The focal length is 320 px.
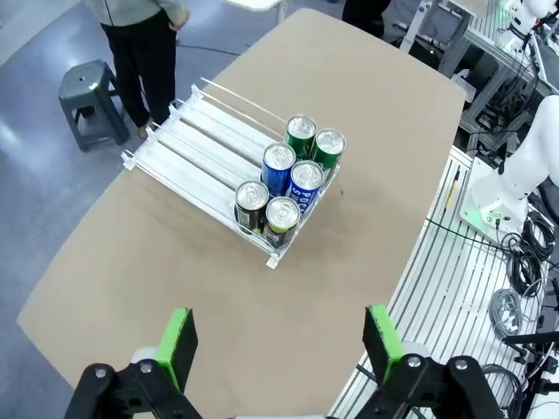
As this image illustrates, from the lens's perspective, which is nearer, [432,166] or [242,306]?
[242,306]

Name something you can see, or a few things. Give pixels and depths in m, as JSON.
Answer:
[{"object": "grey stool", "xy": [90, 95], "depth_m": 1.316}, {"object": "dispenser", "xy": [187, 154], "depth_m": 0.642}]

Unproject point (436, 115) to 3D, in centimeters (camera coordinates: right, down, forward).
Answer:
(42.7, -25.6, 77.0)

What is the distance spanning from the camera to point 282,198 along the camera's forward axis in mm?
490

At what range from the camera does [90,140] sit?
1578 mm

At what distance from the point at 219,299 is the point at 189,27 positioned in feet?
7.605

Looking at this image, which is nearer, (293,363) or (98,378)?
(98,378)

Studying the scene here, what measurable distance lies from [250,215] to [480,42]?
1634 mm

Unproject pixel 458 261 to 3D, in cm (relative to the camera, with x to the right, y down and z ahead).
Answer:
(47.8, 13.9, 75.6)

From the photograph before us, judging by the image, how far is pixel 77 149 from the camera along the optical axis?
1632mm

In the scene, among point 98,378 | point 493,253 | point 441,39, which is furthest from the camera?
point 441,39

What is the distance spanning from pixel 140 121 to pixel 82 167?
46.9 centimetres

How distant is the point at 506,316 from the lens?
2.278 ft

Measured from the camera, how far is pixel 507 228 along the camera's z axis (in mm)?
771

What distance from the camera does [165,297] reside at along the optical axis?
532mm

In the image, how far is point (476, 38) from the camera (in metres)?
1.288

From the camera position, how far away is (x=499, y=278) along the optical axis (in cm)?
74.7

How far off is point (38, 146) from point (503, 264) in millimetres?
2430
